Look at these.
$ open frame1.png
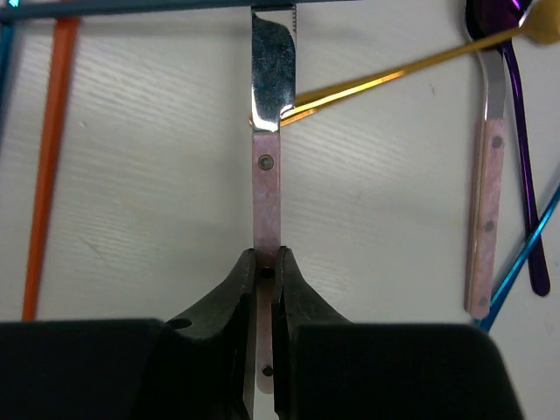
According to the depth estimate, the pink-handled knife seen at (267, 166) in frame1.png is 137mm from the camera.
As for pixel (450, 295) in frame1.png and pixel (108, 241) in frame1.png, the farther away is pixel (450, 295) in frame1.png.
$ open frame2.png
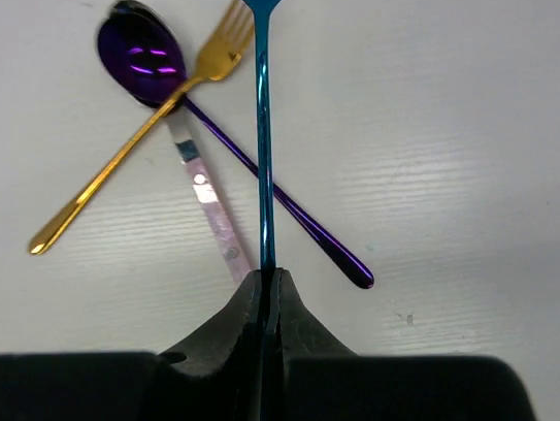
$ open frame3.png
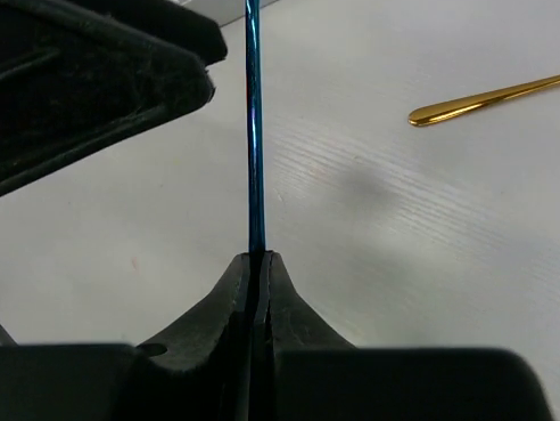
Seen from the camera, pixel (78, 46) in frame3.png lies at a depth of 102mm.
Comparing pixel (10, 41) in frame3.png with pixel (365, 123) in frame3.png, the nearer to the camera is pixel (10, 41) in frame3.png.
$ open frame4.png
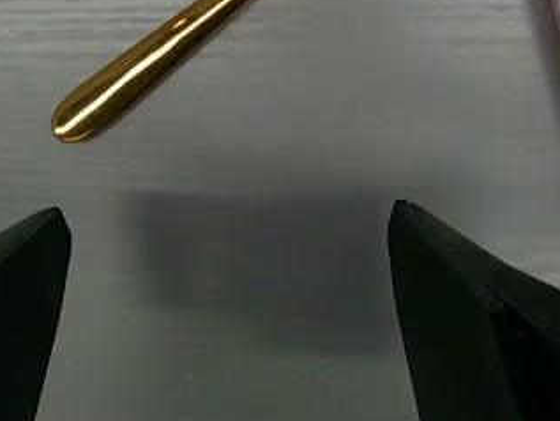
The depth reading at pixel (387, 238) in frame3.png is 266mm.
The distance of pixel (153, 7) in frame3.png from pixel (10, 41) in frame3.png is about 60mm.
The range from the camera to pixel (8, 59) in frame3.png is 101mm.
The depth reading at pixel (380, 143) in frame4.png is 164mm.
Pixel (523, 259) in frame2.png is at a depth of 223mm.
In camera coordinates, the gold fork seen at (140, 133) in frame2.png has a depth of 250mm.
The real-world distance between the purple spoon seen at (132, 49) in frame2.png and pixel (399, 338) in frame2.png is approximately 223mm.
